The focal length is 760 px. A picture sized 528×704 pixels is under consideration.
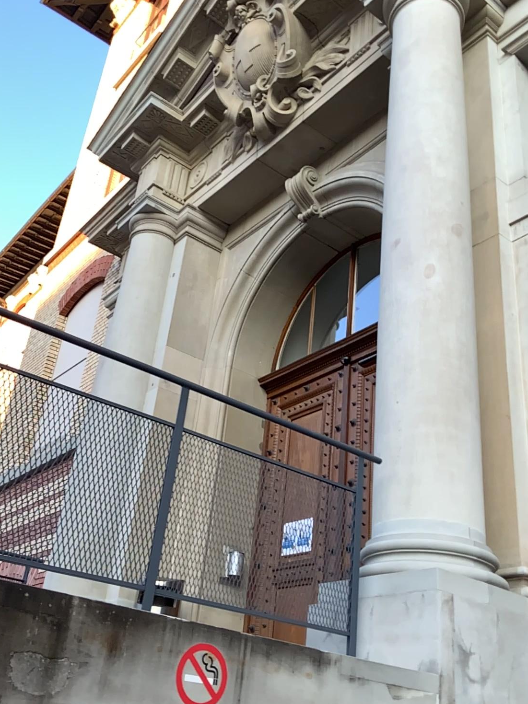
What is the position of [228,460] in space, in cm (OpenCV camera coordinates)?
(-16, 48, 337)

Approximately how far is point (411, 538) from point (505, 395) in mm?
1255

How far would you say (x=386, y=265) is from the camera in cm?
462

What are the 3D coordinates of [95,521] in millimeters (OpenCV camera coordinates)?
(-633, 635, 2893)

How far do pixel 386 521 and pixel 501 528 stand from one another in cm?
71

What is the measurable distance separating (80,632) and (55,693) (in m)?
0.17

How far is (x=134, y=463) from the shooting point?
3063mm

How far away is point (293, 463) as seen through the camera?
360cm

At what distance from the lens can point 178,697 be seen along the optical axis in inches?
95.8

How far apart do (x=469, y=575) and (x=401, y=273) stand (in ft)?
5.95

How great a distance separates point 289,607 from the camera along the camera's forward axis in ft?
11.1

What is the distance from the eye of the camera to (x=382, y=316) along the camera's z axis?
14.7ft

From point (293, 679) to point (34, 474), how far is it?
3.89 ft

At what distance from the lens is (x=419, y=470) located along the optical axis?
12.9 ft

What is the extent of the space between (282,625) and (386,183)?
9.43 feet

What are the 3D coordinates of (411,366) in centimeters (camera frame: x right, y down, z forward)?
(83, 8, 422)

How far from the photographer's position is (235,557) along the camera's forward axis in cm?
326

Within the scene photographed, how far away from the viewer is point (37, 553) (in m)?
2.72
